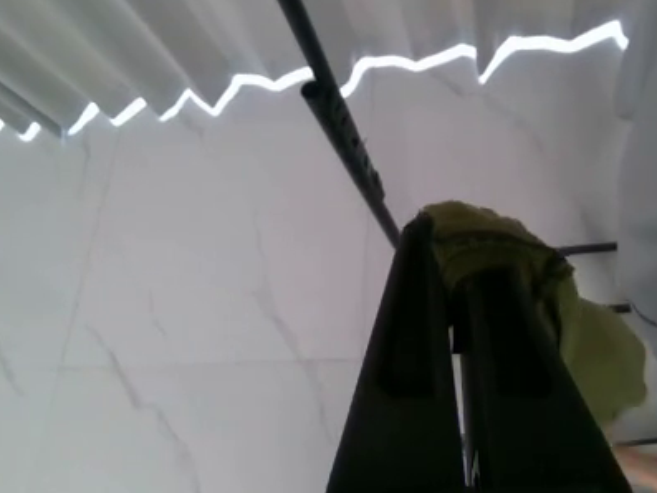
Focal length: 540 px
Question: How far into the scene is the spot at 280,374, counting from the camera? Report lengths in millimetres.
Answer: 1266

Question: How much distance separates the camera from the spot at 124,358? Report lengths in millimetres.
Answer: 1400

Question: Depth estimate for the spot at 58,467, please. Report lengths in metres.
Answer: 1.329

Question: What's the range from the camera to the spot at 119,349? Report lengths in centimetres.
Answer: 141.3

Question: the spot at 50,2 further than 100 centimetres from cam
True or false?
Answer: true

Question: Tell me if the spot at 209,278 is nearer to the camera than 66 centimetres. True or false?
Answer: false

